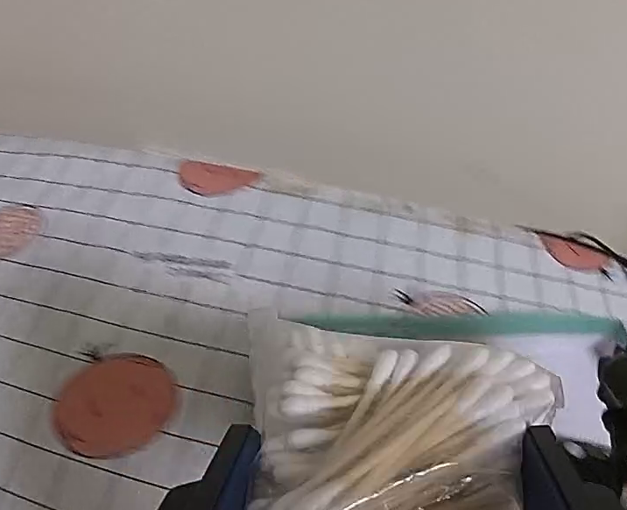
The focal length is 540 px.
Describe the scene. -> A clear bag of cotton swabs is held between the dark jaws of a gripper. Behind it is a white surface with dark lines and reddish, fruit-like round shapes, next to a plain pale wall. Something with a green edge and some dark objects are partly visible on the right.
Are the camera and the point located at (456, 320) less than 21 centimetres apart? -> No
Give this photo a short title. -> Gripper with a Bag of Swabs
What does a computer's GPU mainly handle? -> Graphics and parallel calculations.
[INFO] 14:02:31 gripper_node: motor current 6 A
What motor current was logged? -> The logged motor current was 6 A.
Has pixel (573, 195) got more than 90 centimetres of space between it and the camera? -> No
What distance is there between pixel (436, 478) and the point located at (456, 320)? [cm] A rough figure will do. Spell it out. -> Twenty centimetres
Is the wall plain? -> Yes, plain and pale.
